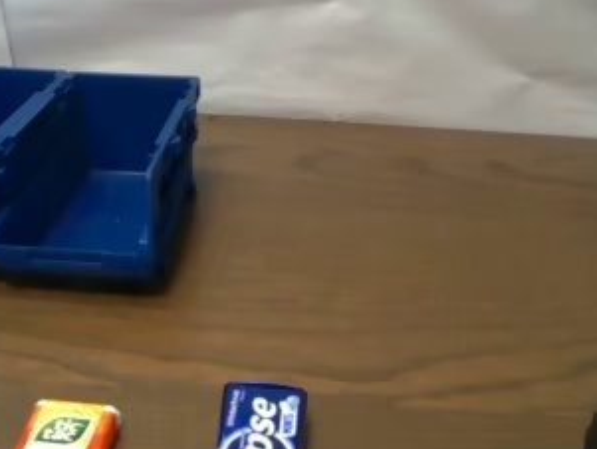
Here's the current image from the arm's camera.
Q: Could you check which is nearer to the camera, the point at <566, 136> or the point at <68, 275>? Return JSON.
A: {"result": "point at <68, 275>"}
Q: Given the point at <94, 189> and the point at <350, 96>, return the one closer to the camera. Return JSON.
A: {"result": "point at <94, 189>"}
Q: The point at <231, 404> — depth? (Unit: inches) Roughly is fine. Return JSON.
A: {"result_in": 11}
